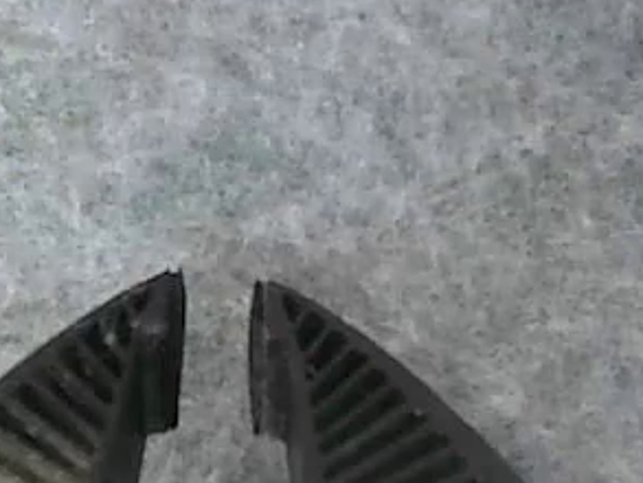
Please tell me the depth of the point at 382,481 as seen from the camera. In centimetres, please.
9.9 cm.

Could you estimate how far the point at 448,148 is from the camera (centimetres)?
14.3 cm.

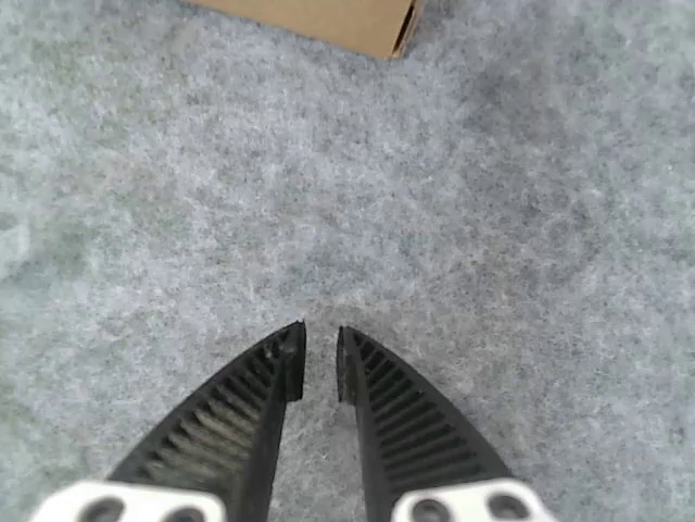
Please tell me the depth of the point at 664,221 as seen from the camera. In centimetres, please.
15.1 cm.

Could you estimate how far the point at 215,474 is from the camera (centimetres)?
8.0 cm.

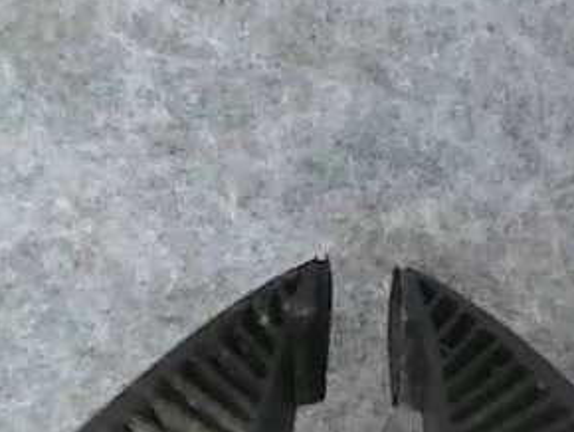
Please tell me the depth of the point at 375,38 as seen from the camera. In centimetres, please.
14.0 cm.

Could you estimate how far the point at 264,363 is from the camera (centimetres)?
11.3 cm.

